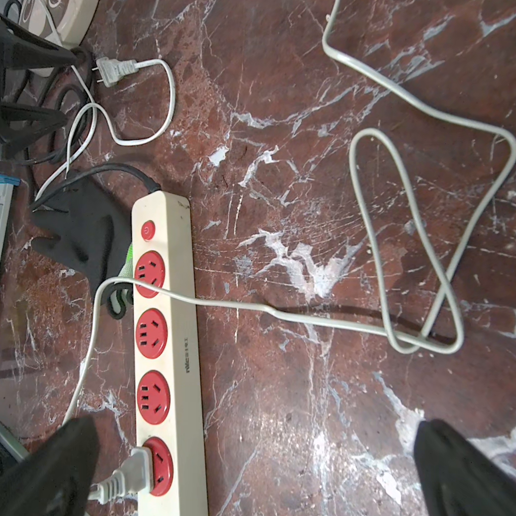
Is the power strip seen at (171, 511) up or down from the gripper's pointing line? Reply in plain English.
For pointing at the power strip seen at (171, 511), the required vertical shift in the tool frame is down.

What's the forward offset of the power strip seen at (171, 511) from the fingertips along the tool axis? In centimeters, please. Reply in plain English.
For the fingertips to be even with the power strip seen at (171, 511), the arm must advance 7.1 cm.

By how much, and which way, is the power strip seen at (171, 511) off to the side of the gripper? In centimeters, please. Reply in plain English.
The left/right displacement of the power strip seen at (171, 511) relative to the tool tip is 5.8 cm to the left.

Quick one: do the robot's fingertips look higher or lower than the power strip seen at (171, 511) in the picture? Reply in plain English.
In the picture, the robot's fingertips appear higher than the power strip seen at (171, 511).

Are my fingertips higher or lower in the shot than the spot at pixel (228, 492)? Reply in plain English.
The fingertips are higher in the shot.

